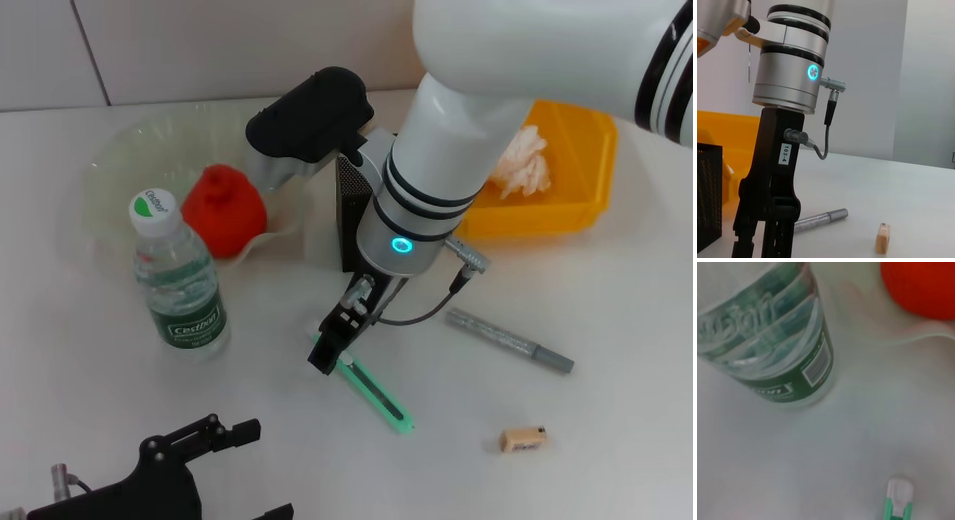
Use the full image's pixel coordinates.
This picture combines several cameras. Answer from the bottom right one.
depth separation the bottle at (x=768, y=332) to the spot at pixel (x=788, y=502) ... 0.090 metres
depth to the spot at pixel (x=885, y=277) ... 0.208 metres
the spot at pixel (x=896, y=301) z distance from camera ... 0.217 metres
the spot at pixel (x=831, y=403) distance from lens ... 0.218 metres
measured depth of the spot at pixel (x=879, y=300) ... 0.227 metres
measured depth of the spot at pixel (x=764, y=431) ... 0.219 metres
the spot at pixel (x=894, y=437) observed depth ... 0.209 metres
